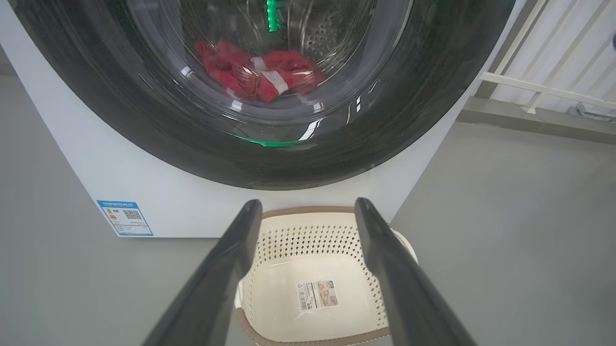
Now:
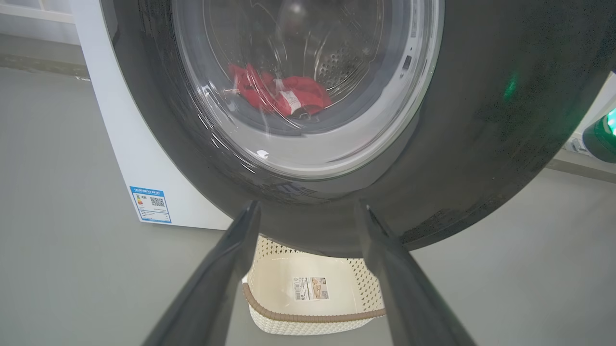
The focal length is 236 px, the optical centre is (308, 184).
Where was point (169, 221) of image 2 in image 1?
[151, 234]
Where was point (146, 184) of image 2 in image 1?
[116, 197]
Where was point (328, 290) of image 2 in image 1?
[337, 294]
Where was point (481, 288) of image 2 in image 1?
[500, 274]
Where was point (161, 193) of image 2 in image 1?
[135, 204]
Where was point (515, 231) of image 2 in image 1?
[528, 207]
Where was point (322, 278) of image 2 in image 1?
[329, 282]
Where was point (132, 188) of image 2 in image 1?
[100, 202]
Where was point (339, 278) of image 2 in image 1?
[347, 280]
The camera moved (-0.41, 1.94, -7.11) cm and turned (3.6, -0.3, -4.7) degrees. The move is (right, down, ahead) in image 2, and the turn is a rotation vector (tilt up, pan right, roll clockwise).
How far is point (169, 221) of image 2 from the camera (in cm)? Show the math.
Same point in image 1: (151, 234)
Lens distortion: small
With the camera's turn undone = (151, 234) rotated by (-3.6, 0.3, 4.7) degrees = (146, 236)
Parallax in x = 146 − 169 = -23 px
Pixels from centre = 146 − 308 = -162 px
Depth = (focal length × move right − pixels from centre × move ahead) ÷ parallax = (236 × (-0.41) − (-162) × (-7.11)) ÷ (-23) = (-96.76 − 1151.82) ÷ (-23) = -1248.58 ÷ (-23) = 54.3 cm
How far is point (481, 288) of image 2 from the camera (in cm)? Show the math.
Same point in image 1: (500, 274)
Lens distortion: too large to triangulate
Depth by eye ≈ 67.5 cm
